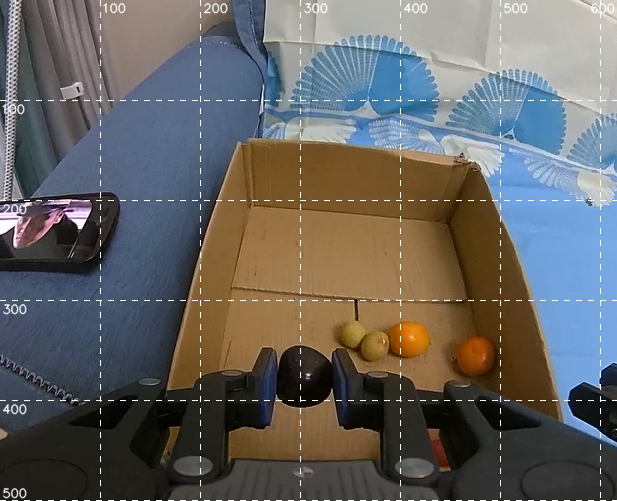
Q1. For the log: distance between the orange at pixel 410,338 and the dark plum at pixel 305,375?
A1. 234 millimetres

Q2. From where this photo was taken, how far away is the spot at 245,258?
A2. 430 millimetres

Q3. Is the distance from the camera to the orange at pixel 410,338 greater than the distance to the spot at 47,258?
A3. yes

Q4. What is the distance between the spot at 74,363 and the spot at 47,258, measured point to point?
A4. 84 millimetres

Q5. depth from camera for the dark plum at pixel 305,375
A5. 131 millimetres

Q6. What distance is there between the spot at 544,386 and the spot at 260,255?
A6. 327 millimetres

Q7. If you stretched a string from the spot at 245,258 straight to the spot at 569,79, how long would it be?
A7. 707 millimetres

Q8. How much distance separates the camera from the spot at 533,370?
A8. 260 millimetres

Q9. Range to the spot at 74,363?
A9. 215 millimetres

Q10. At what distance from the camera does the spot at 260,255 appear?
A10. 433 millimetres

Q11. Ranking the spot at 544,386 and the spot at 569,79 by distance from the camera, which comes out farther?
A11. the spot at 569,79

